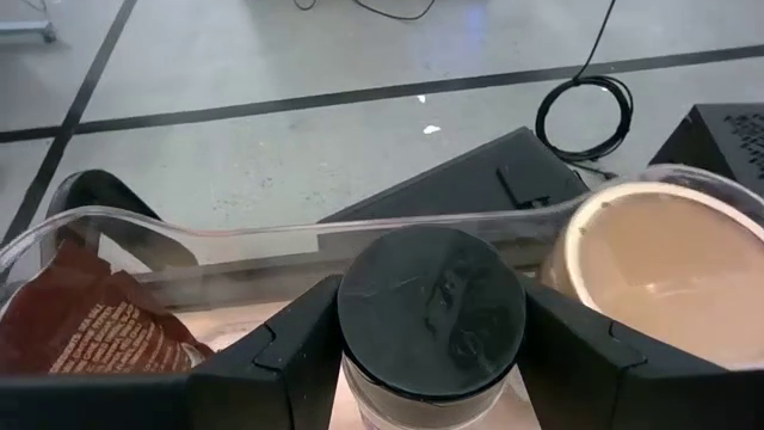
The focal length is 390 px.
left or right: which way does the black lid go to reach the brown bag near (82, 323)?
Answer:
Left
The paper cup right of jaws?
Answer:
Yep
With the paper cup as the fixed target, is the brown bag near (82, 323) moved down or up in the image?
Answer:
Up
